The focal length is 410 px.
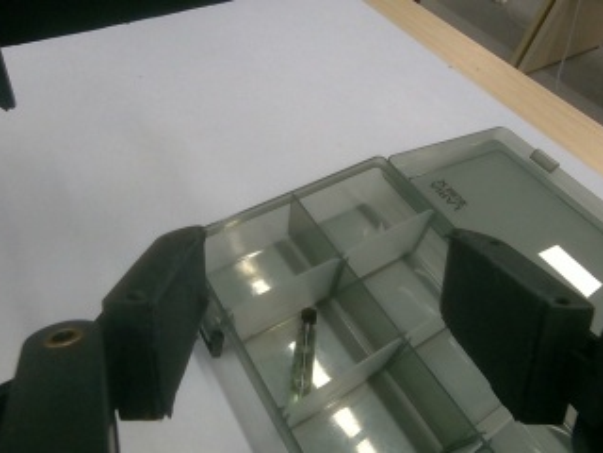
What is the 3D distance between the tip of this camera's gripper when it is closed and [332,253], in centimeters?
10.3

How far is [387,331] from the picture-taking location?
0.196 metres

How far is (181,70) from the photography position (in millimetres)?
359

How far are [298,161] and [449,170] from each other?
0.108 m

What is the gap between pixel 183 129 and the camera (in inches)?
12.32

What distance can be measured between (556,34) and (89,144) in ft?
5.890

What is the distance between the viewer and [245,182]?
0.286 metres

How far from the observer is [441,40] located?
473mm

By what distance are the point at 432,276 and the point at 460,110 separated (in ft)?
0.598

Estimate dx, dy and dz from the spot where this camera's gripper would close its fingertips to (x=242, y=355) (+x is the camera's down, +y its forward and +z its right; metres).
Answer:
(0.048, 0.059, -0.030)

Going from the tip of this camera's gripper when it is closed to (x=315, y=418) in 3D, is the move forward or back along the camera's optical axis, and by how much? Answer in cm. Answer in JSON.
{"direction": "forward", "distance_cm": 8.4}

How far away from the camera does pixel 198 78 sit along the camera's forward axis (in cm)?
35.5

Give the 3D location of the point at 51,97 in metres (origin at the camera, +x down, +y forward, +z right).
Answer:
(-0.104, 0.321, -0.201)

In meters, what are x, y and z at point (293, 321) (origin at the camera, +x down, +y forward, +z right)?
(0.052, 0.225, -0.005)

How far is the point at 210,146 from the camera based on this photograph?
30.4cm

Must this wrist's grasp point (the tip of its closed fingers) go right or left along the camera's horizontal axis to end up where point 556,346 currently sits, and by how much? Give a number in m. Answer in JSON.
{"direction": "right", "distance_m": 0.038}

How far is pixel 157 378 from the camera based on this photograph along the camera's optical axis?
0.220 ft

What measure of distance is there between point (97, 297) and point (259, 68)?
246 millimetres

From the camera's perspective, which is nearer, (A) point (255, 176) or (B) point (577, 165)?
(A) point (255, 176)

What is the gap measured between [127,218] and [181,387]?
0.116m

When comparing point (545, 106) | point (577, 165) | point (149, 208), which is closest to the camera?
point (149, 208)

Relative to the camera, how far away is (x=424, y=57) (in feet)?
1.343

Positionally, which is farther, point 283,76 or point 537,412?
point 283,76

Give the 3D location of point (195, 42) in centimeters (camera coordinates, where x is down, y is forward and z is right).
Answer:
(-17.7, 38.9, -10.3)

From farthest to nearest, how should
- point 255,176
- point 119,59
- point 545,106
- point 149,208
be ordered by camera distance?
point 545,106
point 119,59
point 255,176
point 149,208
